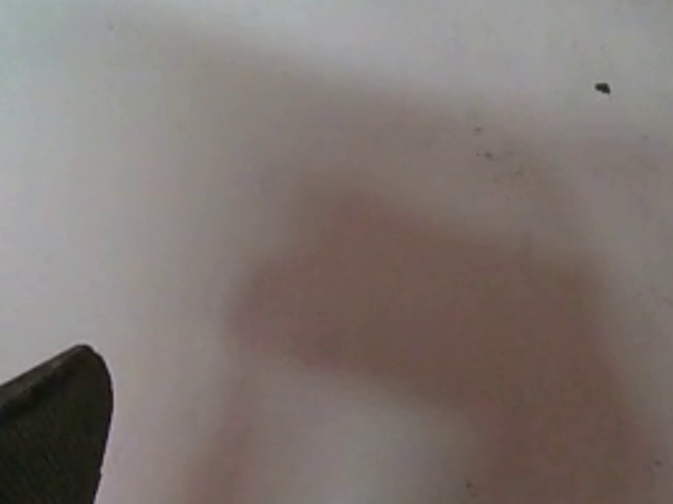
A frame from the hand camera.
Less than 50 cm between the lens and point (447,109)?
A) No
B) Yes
B) Yes
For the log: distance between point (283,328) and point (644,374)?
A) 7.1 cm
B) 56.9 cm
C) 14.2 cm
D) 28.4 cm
A) 7.1 cm
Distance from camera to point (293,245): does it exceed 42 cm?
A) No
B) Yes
A) No
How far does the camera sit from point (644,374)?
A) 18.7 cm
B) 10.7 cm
A) 18.7 cm
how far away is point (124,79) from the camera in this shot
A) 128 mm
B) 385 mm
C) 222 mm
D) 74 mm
C) 222 mm
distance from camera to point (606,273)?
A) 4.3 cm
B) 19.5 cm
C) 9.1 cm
B) 19.5 cm
